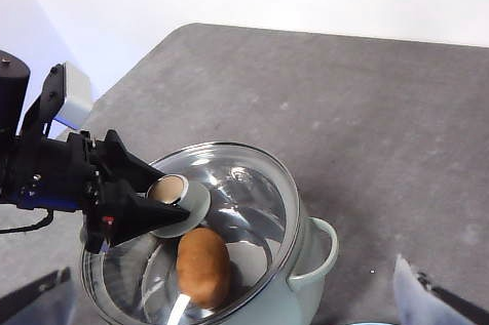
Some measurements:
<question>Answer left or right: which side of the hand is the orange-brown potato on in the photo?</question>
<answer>left</answer>
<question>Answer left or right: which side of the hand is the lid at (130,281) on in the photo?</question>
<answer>left</answer>
